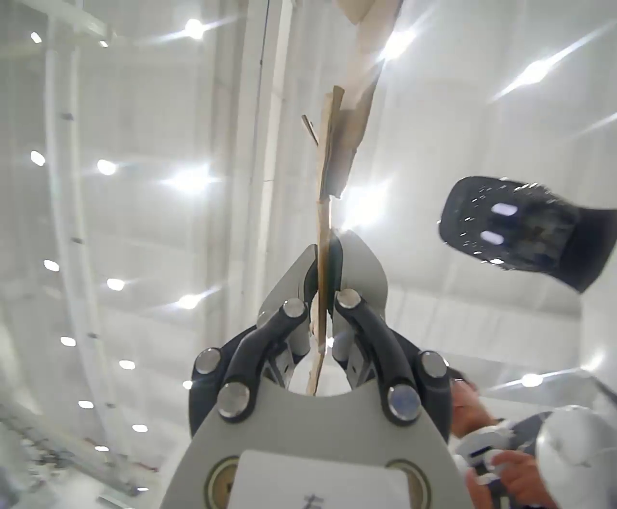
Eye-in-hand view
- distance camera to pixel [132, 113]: 3.27 m
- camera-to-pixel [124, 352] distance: 4.27 m
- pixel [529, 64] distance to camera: 2.61 m
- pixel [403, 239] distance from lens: 3.75 m
